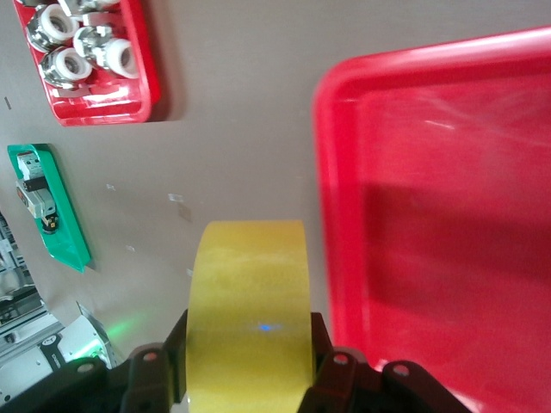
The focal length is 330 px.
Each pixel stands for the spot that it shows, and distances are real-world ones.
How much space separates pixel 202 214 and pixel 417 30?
0.331 m

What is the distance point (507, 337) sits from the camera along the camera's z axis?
25.1cm

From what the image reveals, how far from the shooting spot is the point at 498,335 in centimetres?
25.5

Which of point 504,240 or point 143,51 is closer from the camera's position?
point 504,240

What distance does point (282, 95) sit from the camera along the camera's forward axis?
1.002 ft

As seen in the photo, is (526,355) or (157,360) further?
(526,355)

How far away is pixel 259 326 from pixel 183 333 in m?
0.036

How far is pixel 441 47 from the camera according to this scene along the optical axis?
193 millimetres

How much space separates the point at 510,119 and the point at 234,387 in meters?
0.216

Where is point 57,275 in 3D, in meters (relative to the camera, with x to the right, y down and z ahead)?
(-0.788, 0.242, 1.179)

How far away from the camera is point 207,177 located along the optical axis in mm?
419

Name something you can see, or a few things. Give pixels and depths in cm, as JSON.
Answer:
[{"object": "tape", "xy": [250, 284], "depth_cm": 13.1}, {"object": "tray", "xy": [448, 258], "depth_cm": 25.9}]

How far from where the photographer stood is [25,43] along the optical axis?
0.636 meters

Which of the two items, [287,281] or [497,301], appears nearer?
[287,281]

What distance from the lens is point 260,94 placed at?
0.321 metres

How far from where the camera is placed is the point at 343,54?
0.843 ft

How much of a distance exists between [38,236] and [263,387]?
4.310ft

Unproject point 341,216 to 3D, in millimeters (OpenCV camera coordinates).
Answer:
(53, 7, 281)
